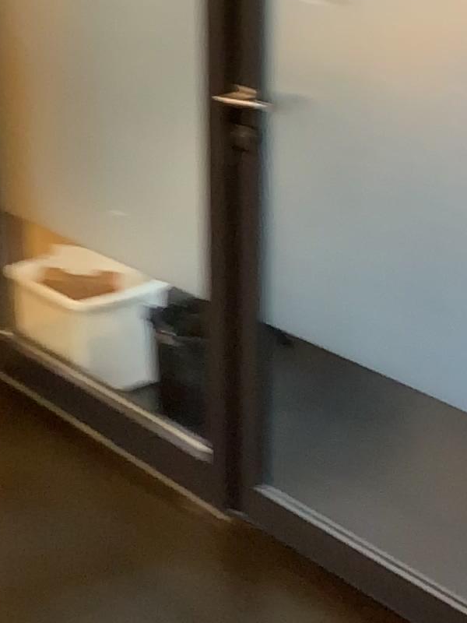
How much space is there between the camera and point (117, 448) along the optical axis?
328 centimetres

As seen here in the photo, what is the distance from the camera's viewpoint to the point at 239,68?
246 cm

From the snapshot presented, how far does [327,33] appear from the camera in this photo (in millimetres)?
2372

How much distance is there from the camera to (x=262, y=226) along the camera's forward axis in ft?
8.93

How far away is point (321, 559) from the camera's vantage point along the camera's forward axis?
278 cm

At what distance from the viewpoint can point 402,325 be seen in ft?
8.00

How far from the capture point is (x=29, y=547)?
2.87 meters

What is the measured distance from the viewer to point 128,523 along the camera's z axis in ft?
9.71

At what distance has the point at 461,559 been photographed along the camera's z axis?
2.74 meters
